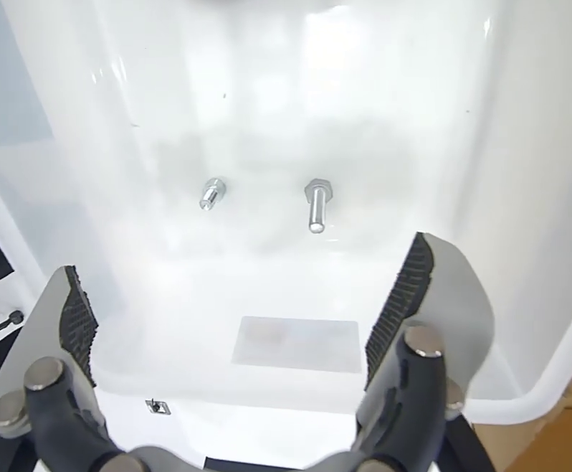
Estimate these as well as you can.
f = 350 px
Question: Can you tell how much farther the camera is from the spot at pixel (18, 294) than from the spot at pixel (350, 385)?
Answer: 1150 mm

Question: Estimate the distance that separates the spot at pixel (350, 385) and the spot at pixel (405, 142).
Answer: 119 mm

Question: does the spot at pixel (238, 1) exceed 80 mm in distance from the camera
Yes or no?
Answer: yes

